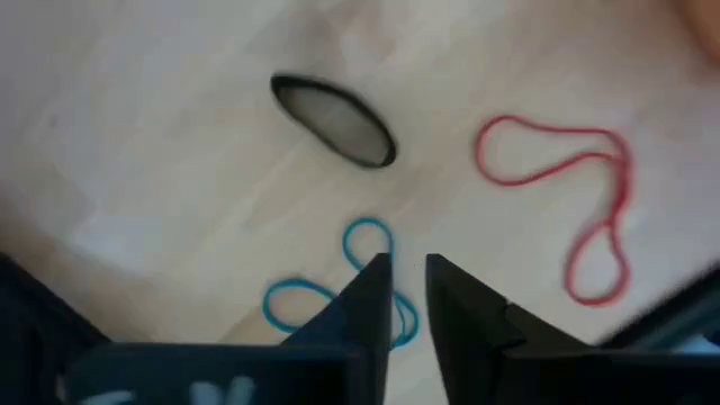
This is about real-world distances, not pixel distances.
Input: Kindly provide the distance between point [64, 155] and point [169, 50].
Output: Around 7.4cm, point to point.
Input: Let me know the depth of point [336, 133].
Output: 17.1cm, roughly.
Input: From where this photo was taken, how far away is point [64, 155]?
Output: 17.3cm, roughly.
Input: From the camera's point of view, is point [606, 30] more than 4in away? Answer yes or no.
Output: Yes.
